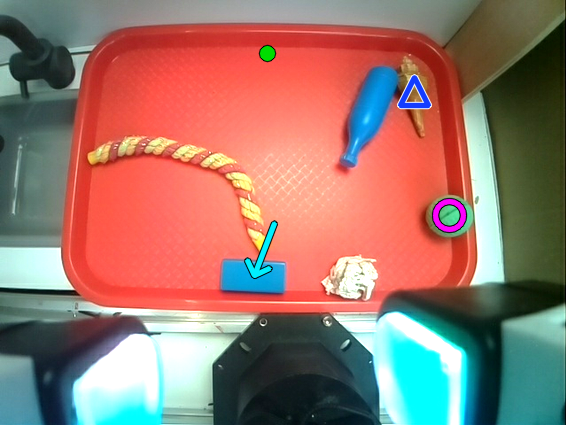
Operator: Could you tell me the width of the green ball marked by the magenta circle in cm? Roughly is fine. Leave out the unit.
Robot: 4
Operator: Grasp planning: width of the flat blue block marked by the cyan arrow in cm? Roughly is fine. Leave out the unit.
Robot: 3
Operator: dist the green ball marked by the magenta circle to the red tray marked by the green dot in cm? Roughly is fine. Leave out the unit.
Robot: 25
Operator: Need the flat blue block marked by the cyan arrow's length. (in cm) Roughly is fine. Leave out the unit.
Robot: 6
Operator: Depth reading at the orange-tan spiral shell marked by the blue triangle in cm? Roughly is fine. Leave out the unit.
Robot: 30
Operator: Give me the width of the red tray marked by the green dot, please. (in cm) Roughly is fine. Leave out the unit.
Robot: 41
